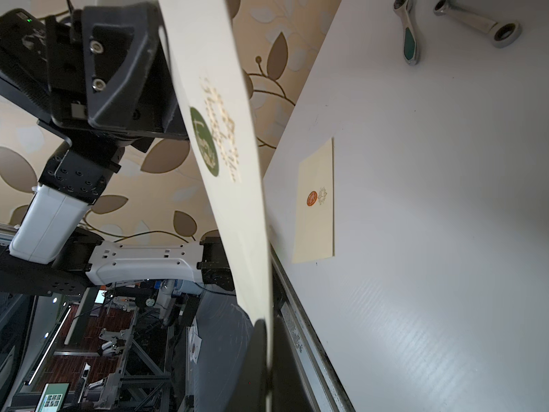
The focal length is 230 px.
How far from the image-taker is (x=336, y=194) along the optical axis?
1.312ft

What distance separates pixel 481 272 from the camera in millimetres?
210

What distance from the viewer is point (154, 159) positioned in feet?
2.15

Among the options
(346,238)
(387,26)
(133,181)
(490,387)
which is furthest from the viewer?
(133,181)

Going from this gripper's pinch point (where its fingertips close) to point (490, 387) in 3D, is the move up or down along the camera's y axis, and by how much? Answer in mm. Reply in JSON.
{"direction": "down", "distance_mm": 83}

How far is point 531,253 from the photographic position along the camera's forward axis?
18.8 cm

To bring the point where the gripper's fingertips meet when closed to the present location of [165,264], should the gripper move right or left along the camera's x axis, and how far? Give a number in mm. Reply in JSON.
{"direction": "left", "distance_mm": 203}

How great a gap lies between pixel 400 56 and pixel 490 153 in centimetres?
21.2

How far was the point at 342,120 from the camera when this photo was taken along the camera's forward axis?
0.44 m

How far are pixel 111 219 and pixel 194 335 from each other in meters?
0.47

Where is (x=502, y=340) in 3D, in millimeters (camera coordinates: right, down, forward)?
(179, 99, 189)

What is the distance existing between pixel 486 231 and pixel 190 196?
2.292 ft

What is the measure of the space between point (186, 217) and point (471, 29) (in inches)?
29.53

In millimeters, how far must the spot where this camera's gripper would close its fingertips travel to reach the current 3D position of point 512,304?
213

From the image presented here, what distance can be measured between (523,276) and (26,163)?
2.938 feet

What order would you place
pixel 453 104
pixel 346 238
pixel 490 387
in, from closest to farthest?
1. pixel 490 387
2. pixel 453 104
3. pixel 346 238

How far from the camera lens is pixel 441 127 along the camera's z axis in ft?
0.90

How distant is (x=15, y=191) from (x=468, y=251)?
908mm

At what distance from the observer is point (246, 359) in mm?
74

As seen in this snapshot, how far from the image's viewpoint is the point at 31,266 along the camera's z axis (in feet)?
1.05

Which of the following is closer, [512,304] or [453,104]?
[512,304]

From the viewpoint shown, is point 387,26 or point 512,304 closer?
point 512,304

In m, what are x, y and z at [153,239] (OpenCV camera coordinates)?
(-0.403, 0.102, 0.756)

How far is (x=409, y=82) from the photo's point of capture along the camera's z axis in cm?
32.8

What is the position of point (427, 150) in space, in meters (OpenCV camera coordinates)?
(0.182, -0.061, 0.281)

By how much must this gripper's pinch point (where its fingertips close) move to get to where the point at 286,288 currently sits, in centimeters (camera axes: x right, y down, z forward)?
(2.6, 9.9, 35.2)

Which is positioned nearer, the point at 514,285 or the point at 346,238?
the point at 514,285
